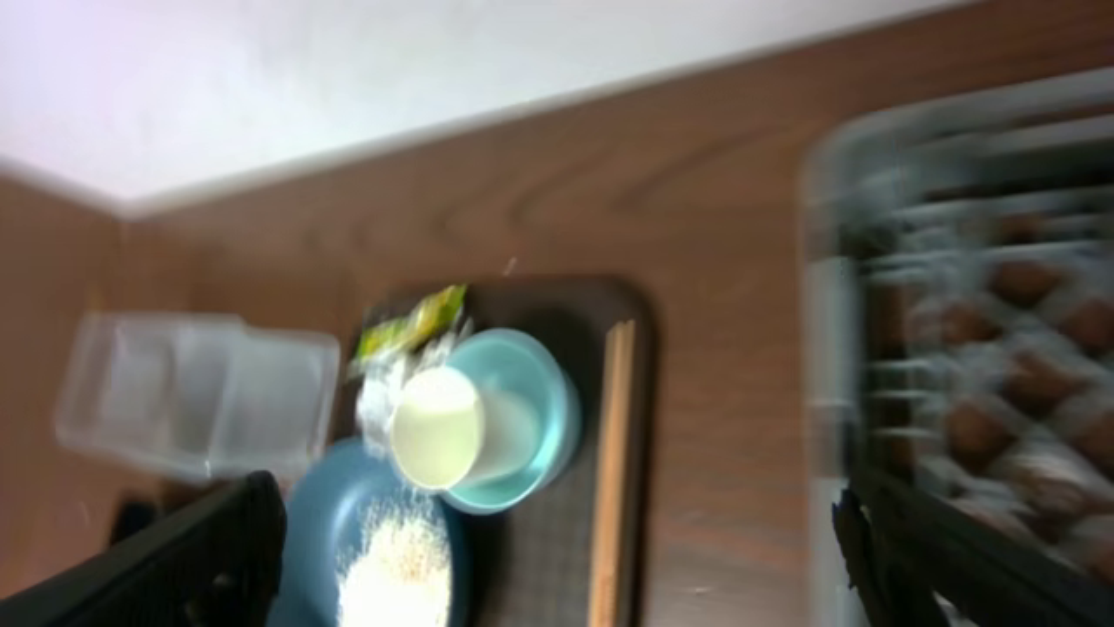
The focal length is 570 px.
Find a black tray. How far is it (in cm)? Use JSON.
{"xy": [531, 542], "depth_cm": 40.1}
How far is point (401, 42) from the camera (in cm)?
45.0
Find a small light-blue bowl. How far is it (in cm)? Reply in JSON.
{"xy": [500, 357], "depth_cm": 40.0}
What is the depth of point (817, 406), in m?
0.24
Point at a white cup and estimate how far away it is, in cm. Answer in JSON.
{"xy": [465, 432], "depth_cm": 34.7}
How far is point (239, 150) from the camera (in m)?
0.68
